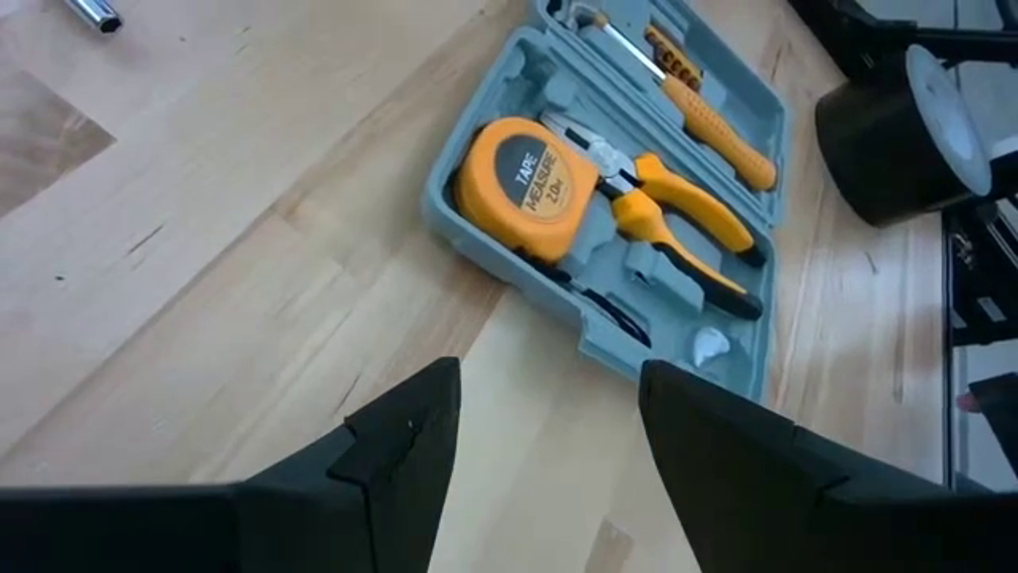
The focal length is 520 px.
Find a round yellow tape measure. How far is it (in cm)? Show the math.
Pixel: (528, 180)
Edge pixels: (466, 156), (582, 214)
Size in the image = sqrt((582 - 466)^2 + (214 - 156)^2) = 130 px
True size: about 5.8 cm
Depth = focal length * true size / size in the image = 520 * 5.8 / 130 = 23.2 cm
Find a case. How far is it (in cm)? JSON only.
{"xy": [563, 70], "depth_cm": 26.1}
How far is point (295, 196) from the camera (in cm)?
19.3
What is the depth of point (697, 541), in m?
0.08
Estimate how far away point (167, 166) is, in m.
0.17
